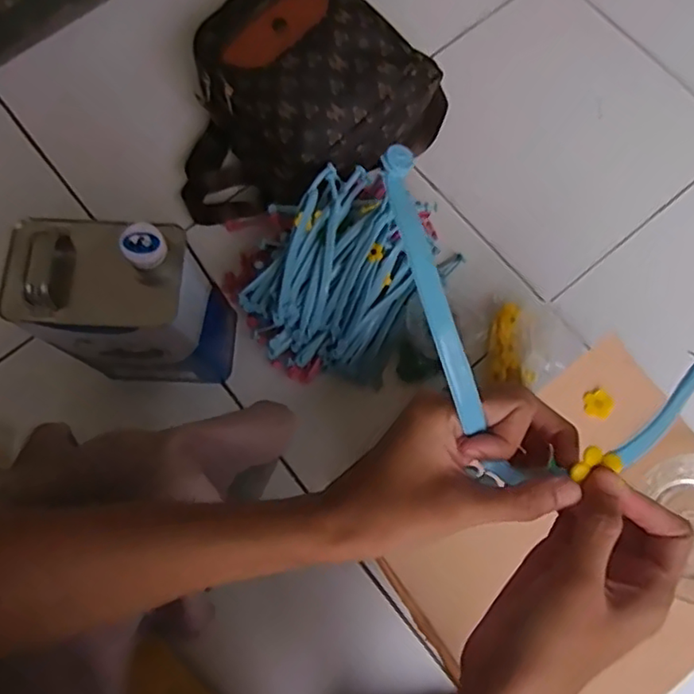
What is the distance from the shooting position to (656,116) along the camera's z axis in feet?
2.907

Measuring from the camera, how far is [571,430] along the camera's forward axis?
0.921 ft

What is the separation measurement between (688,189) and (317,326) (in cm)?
56.2

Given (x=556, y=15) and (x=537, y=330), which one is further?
(x=556, y=15)

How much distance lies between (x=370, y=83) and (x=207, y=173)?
25.5 centimetres

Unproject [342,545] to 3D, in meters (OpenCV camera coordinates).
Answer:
(-0.002, 0.091, 0.277)

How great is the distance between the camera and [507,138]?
884 millimetres

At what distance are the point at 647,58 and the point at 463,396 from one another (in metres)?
0.905

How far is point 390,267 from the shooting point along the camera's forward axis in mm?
727

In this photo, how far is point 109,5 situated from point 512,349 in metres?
0.797

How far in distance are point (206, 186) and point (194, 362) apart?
9.96 inches

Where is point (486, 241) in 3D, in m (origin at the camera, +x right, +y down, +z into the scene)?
(0.187, -0.142, 0.811)

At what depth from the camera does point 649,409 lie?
49.3 centimetres

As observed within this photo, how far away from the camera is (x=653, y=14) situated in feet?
3.162

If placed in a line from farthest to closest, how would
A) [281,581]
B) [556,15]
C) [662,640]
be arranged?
[556,15]
[281,581]
[662,640]

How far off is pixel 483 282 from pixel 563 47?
0.421m

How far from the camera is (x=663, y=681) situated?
465 mm

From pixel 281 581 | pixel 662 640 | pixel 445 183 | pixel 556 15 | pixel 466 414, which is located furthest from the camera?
pixel 556 15

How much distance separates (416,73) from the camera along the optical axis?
0.741 metres

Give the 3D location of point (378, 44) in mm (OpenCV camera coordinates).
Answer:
(38, -363, 728)

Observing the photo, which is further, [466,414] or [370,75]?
[370,75]

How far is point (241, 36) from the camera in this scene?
750mm
